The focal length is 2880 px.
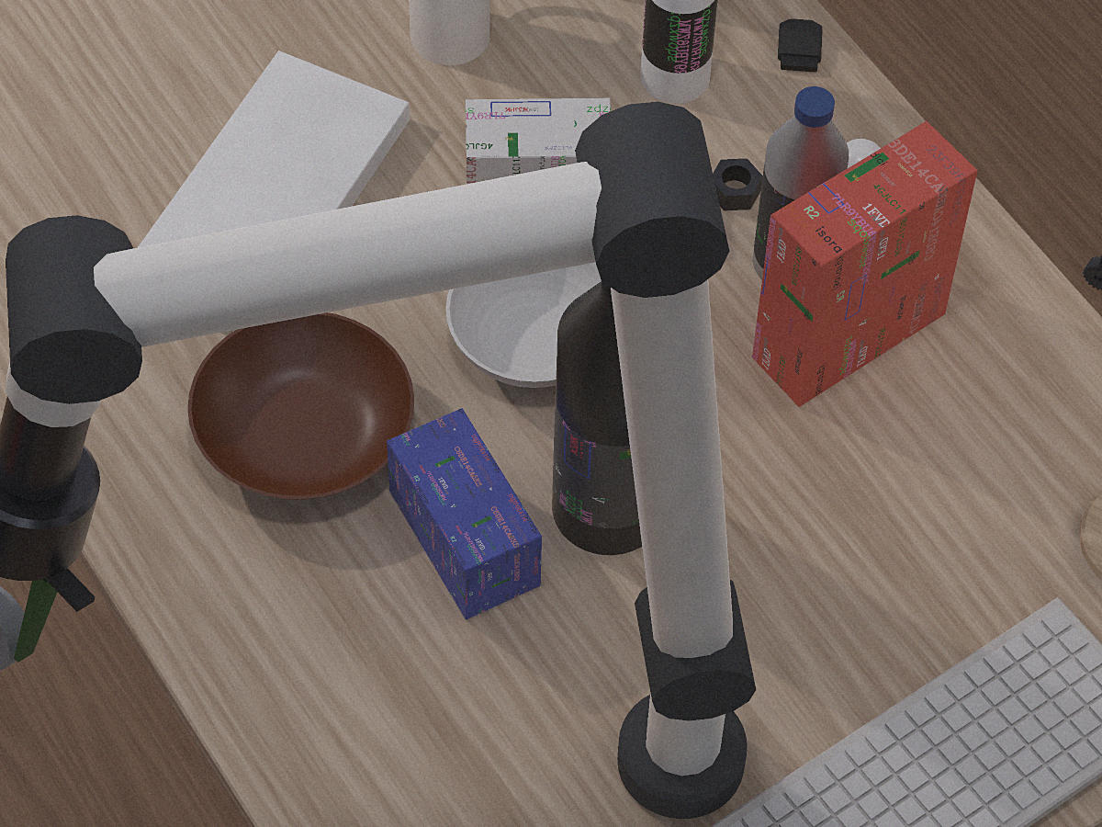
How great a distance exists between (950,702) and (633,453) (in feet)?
1.64

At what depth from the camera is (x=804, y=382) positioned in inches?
88.95

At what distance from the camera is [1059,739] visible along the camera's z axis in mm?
2111

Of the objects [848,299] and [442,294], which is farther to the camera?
[442,294]

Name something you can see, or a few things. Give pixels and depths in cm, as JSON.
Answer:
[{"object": "plug", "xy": [800, 45], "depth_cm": 248.0}, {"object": "box", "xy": [465, 513], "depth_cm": 214.2}]

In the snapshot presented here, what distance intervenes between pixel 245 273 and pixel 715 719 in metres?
0.62

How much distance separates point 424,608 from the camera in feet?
7.16

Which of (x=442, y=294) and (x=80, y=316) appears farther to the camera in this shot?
(x=442, y=294)

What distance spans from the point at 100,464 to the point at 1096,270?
0.78 m

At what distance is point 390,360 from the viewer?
7.432ft

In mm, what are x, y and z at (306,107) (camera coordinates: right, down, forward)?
(-206, -257, 2417)

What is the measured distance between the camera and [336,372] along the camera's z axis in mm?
2289

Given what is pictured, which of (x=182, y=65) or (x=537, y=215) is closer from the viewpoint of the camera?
(x=537, y=215)

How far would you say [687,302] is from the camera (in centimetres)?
157.9

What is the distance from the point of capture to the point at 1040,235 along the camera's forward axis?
3516 millimetres

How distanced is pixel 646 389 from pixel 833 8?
214.9 centimetres

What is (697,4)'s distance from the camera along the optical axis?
2.35m

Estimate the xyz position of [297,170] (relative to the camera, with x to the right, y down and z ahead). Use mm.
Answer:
(-209, -201, 2380)
